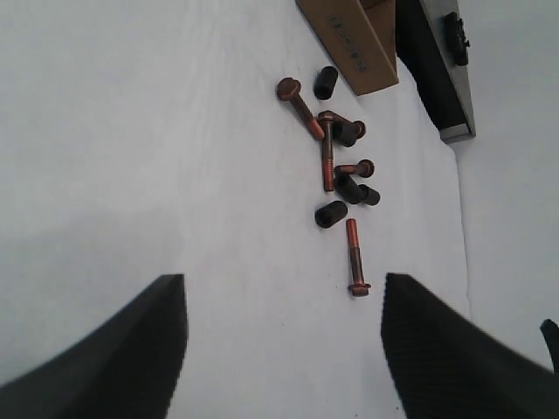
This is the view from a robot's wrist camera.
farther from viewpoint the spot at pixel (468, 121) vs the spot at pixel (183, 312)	the spot at pixel (468, 121)
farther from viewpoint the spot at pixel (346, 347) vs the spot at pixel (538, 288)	the spot at pixel (538, 288)
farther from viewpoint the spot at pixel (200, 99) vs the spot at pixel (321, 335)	the spot at pixel (321, 335)
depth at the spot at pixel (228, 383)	9 inches
